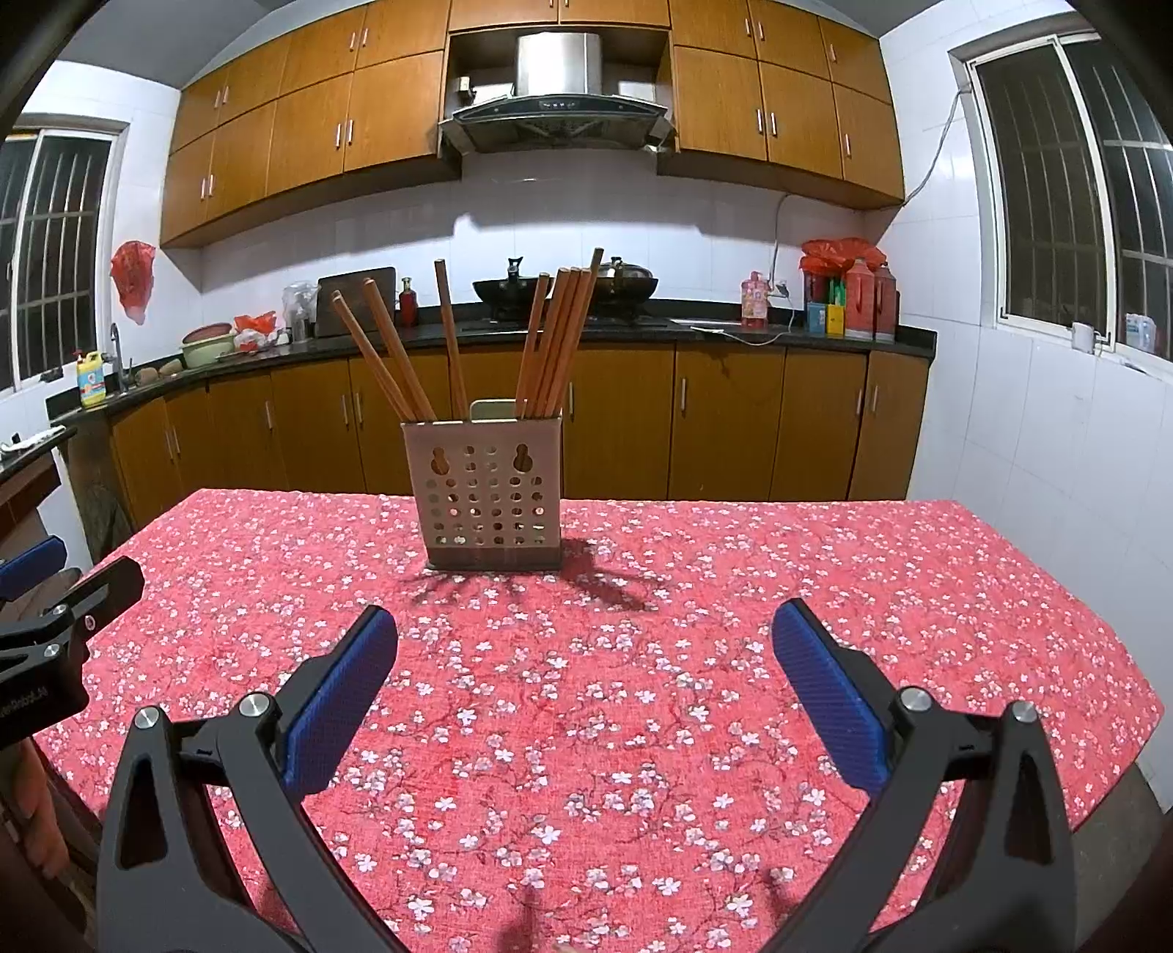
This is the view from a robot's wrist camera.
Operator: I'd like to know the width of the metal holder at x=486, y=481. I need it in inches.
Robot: 5.0
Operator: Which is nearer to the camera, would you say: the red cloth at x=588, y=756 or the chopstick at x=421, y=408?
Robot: red cloth
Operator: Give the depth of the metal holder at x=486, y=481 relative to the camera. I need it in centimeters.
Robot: 36.9
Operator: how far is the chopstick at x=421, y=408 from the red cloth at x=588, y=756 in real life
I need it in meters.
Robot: 0.274
